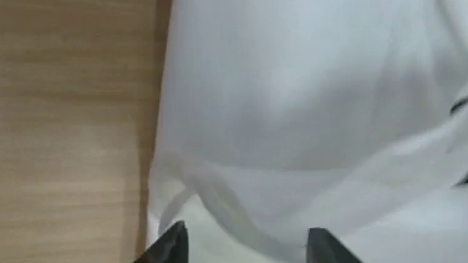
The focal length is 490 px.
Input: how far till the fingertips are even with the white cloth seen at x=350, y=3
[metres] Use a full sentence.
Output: Moving straight along its axis, the tool tip reaches the level of the white cloth seen at x=350, y=3 after 0.07 m.
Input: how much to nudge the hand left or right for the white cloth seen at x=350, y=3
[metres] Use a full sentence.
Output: The left/right gap between the gripper fingers and the white cloth seen at x=350, y=3 measures 0.03 m to the right.
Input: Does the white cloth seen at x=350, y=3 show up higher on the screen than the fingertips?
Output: Yes.
